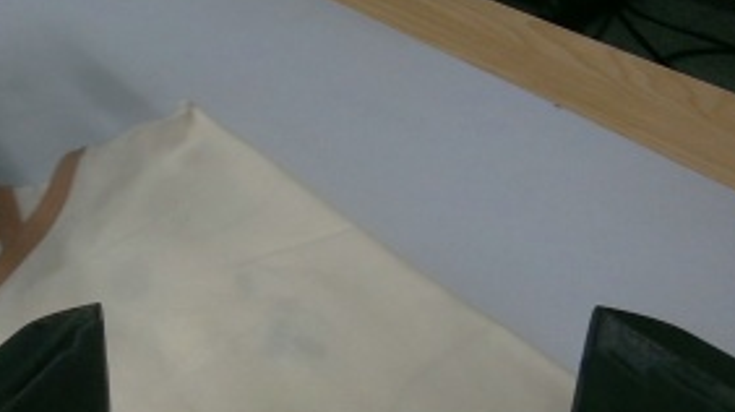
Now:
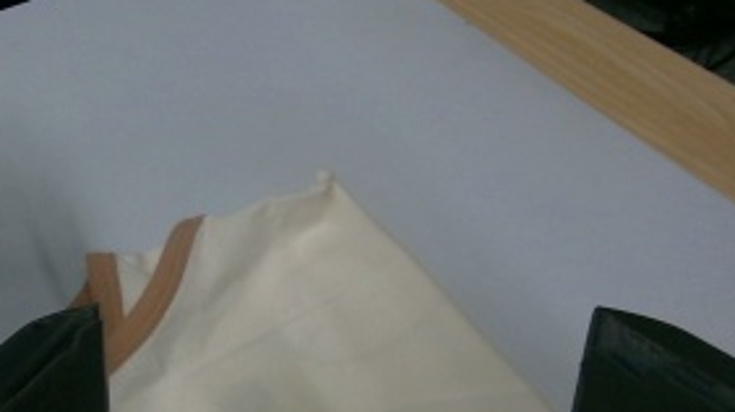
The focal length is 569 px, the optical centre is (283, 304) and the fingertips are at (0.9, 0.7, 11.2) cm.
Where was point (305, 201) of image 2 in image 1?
[170, 124]
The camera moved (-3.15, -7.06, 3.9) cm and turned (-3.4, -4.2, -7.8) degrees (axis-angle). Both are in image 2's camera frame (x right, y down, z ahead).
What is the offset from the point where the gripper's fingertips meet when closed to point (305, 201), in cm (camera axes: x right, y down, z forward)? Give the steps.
Same point in image 1: (170, 124)
Lens distortion: small
Without the rotation = (170, 124) rotated by (3.4, 4.2, 7.8) degrees = (239, 77)
Shift in y = 77 - 201 = -124 px
Pixels from centre = 77 - 304 = -227 px
Depth = (focal length * move down - pixels from centre * move ahead) / shift = (569 * (-7.06) - (-227) * 3.9) / (-124) = (-4017.14 - (-885.3)) / (-124) = -3131.84 / (-124) = 25.3 cm
Right of the camera = (x - centre x) * depth / focal length = (305 - 283) * 25.3 / 569 = 1.0 cm
Down from the camera = (y - centre y) * depth / focal length = (201 - 304) * 25.3 / 569 = -4.6 cm
Offset = (right, down, depth) - fingertips = (1.0, -4.6, 25.3) - (0.9, 0.7, 11.2) = (0.1, -5.3, 14.1) cm
Would closing now pinch that exact spot? no
